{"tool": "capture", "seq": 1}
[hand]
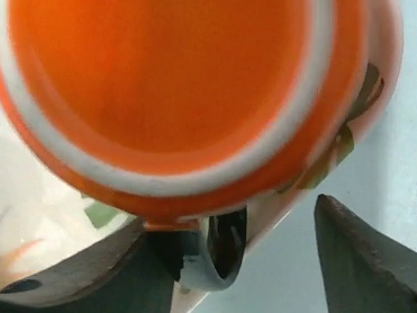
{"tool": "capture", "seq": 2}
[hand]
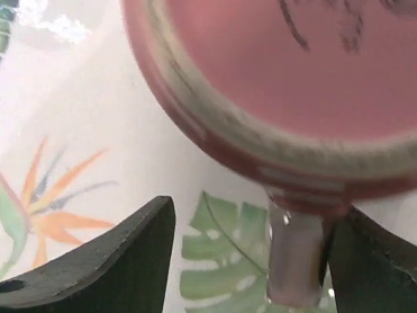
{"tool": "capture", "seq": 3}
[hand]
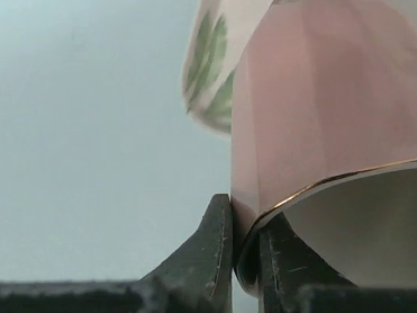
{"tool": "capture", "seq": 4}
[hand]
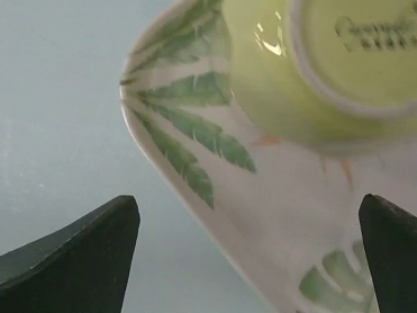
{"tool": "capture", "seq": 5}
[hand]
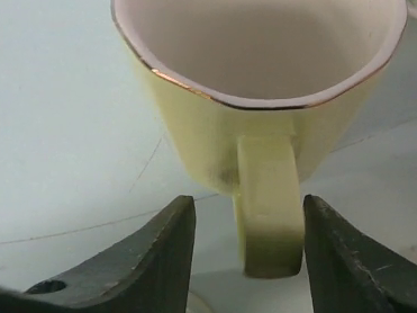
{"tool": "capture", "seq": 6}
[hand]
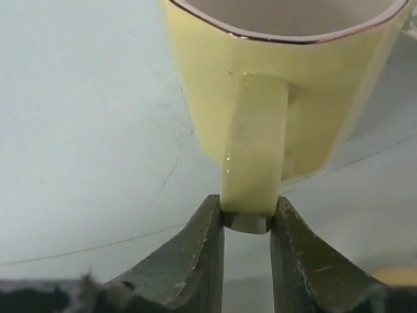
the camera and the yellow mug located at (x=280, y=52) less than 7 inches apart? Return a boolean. True
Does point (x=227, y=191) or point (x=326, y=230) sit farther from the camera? Point (x=326, y=230)
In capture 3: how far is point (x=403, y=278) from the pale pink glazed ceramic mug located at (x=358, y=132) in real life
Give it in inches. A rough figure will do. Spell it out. Three inches
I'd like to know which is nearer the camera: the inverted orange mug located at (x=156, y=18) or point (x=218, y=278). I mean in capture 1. The inverted orange mug located at (x=156, y=18)
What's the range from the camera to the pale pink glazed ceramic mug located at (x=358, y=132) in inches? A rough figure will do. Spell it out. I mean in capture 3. Four inches
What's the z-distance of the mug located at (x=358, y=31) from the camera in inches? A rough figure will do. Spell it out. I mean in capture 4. Four inches
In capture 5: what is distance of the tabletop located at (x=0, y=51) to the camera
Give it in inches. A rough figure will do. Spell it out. Ten inches
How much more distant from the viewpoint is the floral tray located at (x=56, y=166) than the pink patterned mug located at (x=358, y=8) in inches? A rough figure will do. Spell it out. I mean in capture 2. Five inches
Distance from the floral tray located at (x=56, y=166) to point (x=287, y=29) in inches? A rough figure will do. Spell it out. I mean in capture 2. Six inches
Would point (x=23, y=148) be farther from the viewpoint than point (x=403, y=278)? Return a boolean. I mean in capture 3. True
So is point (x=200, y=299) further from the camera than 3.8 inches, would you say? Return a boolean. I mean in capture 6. False
